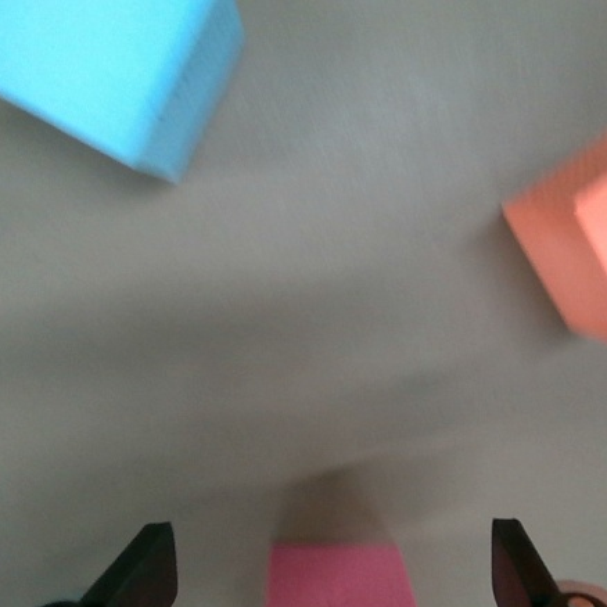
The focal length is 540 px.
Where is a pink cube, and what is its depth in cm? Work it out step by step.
Location: (340, 602)
Opposite edges: (265, 603), (416, 603)
Apparent span = 416 - 265 = 151 px
True span ≈ 5.9 cm
Distance = focal length * true span / apparent span = 540 * 5.9 / 151 = 21.1 cm
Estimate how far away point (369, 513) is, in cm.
24.1
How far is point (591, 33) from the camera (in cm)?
21.4
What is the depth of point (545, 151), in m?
0.22
